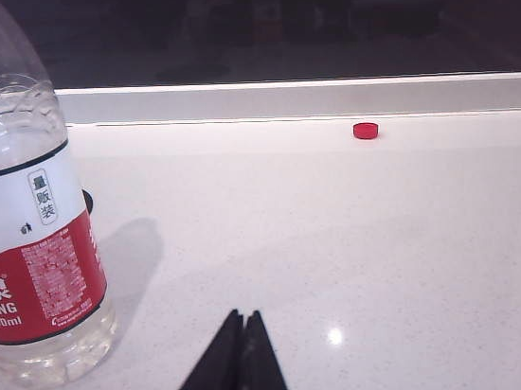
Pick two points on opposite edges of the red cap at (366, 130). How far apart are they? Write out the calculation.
Physical span ≈ 3.1 cm
Opposite edges: (353, 130), (377, 130)
Apparent span = 377 - 353 = 24 px
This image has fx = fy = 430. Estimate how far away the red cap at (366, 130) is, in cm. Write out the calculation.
Distance from the camera = focal length * physical span / apparent span = 430 * 3.1 / 24 = 55.5 cm
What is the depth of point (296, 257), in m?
0.330
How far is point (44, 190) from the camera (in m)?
0.201
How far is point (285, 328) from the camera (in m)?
0.264
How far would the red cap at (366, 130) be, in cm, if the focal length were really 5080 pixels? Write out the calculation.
Distance from the camera = focal length * physical span / apparent span = 5080 * 3.1 / 24 = 656.2 cm
